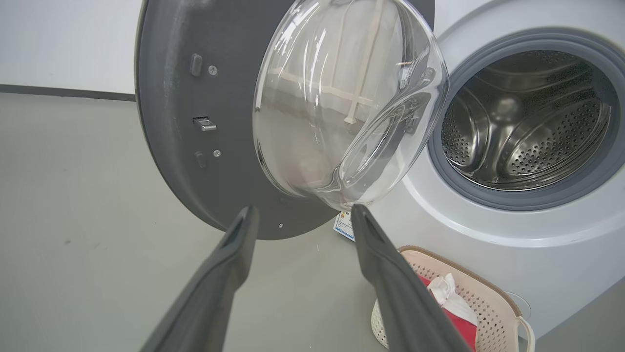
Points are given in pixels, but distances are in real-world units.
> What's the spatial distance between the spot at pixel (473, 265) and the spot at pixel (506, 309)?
11.3 centimeters.
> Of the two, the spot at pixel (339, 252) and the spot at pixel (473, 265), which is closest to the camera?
The spot at pixel (473, 265).
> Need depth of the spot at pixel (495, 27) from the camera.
39.6 centimeters.
